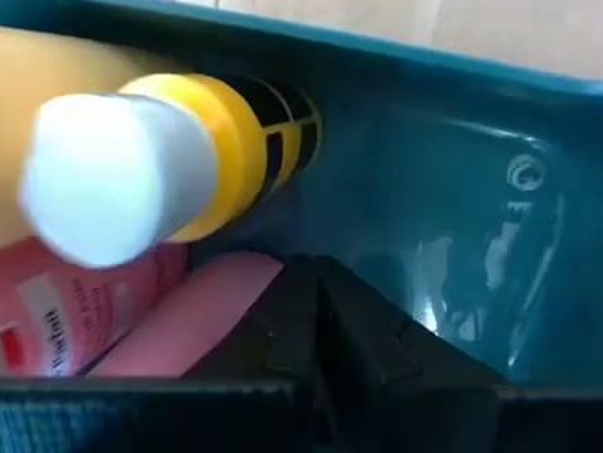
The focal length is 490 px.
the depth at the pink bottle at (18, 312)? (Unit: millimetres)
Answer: about 106 millimeters
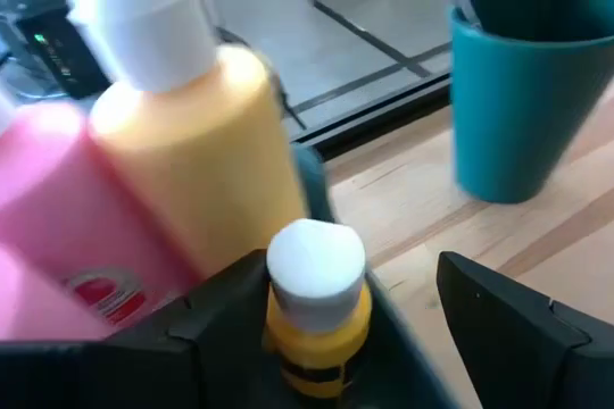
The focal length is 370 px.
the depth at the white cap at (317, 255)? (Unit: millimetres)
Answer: about 97 millimeters
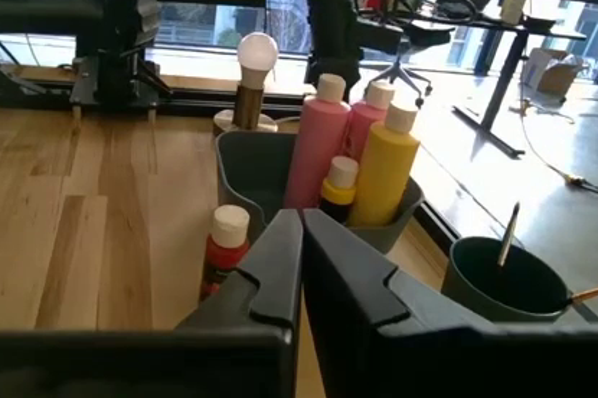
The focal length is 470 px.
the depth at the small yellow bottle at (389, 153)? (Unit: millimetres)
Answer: about 436 millimeters
